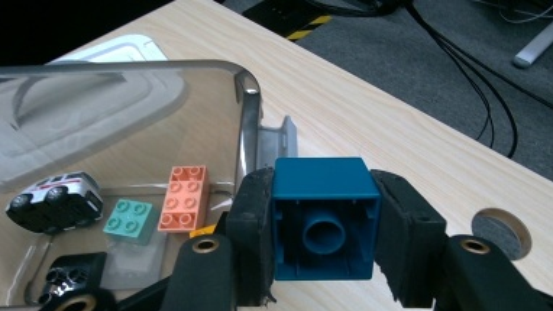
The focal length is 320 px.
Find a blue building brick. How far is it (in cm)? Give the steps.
Location: (129, 227)
Edges: (127, 240), (135, 201)
Size in pixels = √((135 − 127)² + (240 − 201)²) = 40 px
Actual size ≈ 3.4 cm
Distance from the camera = focal length × actual size ÷ size in pixels = 320 × 3.4 ÷ 40 = 27.2 cm
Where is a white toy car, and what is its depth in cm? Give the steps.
Location: (57, 206)
Edges: (47, 179), (60, 231)
Size in pixels = √((60 − 47)² + (231 − 179)²) = 54 px
Actual size ≈ 4.7 cm
Distance from the camera = focal length × actual size ÷ size in pixels = 320 × 4.7 ÷ 54 = 27.9 cm
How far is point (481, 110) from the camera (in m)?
1.215
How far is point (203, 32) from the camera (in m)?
0.453
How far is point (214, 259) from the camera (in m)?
0.063
